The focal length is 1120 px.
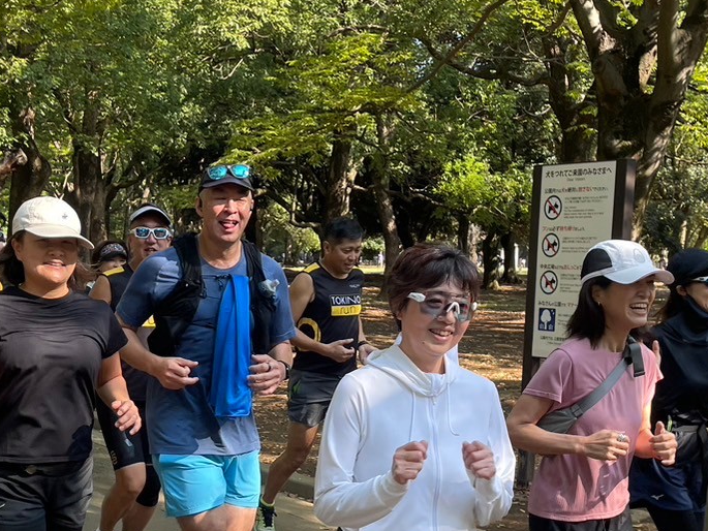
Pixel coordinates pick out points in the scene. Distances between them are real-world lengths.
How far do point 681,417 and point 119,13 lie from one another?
1460cm

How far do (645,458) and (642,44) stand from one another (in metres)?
5.88

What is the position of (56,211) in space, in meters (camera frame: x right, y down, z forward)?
(-1.02, -0.18, 3.82)

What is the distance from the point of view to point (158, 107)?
21498 mm

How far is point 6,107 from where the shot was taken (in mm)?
21908

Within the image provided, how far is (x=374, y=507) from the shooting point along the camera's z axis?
2.89m

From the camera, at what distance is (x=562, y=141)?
609 inches

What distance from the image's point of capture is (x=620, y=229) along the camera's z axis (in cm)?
758

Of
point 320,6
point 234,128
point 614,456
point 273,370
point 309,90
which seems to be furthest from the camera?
point 320,6

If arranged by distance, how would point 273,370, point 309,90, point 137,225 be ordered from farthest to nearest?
point 309,90
point 137,225
point 273,370

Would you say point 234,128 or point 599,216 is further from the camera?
point 234,128

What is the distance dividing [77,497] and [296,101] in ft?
55.1

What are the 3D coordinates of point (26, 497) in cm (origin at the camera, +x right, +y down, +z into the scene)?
(-111, 78, 367)

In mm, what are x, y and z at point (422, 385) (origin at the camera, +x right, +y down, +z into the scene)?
(188, 336, 3096)

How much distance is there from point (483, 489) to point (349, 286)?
168 inches

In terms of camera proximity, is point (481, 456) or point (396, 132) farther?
point (396, 132)

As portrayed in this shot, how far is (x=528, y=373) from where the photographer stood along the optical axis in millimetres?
8809

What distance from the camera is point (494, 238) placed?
40408mm

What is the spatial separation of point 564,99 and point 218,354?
1162 cm

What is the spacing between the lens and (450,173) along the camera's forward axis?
22676 mm

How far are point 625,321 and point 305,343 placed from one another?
3.19m

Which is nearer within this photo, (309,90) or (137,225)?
(137,225)

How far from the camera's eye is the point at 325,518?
2.96m
